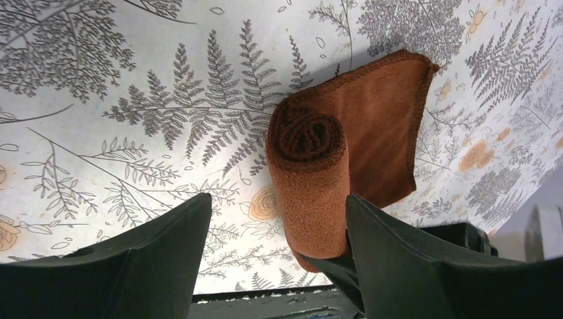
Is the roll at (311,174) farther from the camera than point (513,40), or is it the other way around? point (513,40)
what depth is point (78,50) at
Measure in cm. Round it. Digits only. 13
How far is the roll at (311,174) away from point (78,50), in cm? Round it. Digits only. 13
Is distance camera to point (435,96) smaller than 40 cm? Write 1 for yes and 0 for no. 1
